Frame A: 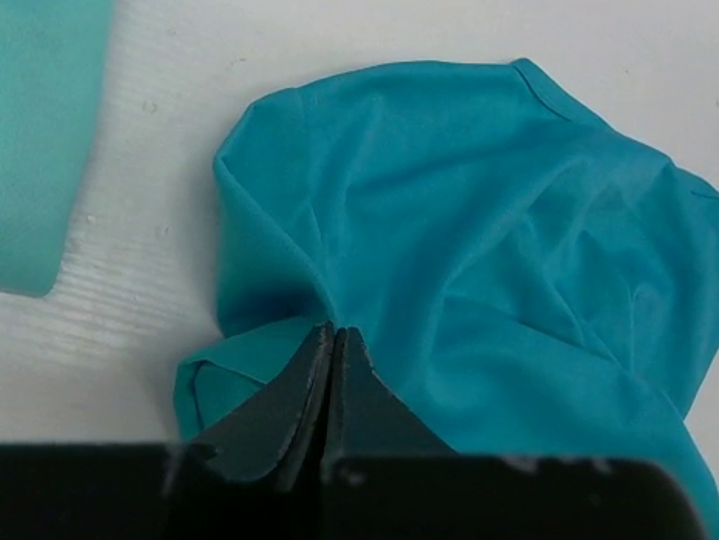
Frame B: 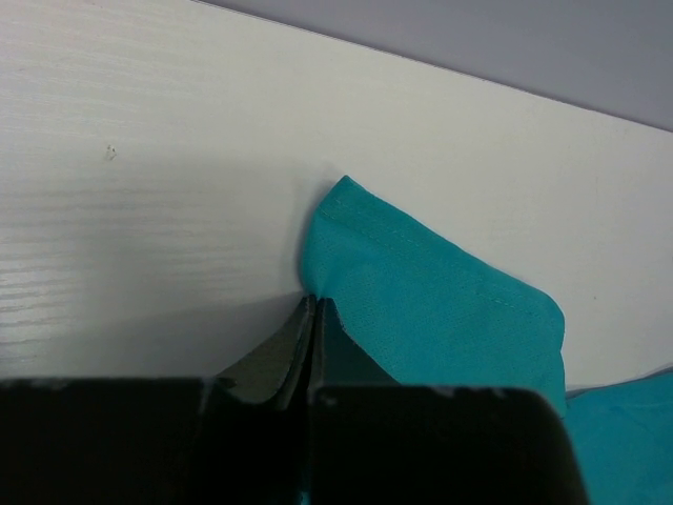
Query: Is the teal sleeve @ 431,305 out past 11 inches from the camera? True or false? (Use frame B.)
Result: false
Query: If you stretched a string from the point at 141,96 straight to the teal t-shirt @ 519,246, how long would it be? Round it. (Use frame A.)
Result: approx. 7 inches
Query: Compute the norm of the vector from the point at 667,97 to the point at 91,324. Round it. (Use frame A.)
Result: approx. 14 inches
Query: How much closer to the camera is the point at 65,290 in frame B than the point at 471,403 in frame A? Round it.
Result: 6 inches
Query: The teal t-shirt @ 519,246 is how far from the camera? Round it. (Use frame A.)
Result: approx. 11 inches
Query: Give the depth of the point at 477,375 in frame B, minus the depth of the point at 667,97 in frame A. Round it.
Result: -7 inches
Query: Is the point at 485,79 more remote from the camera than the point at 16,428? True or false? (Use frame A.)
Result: true
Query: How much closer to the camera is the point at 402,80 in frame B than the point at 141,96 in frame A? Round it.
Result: 1 inch
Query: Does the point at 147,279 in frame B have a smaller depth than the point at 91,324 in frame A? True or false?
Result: true
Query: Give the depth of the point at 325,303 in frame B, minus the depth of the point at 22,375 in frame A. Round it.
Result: -2 inches
